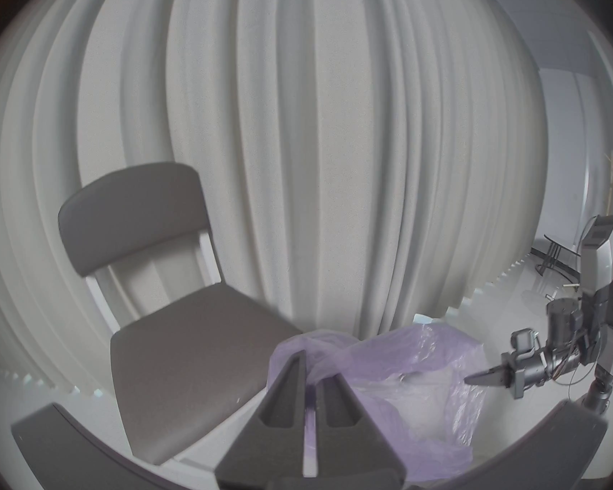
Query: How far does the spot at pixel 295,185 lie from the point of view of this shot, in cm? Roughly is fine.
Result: about 40 cm
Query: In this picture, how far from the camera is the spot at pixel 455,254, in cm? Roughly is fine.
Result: about 74 cm
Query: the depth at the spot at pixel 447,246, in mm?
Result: about 742 mm
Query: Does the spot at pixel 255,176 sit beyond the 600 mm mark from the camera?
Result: no
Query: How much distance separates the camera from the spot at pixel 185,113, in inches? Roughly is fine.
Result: about 15 in
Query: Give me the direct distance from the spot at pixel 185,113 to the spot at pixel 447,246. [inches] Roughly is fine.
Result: about 43 in
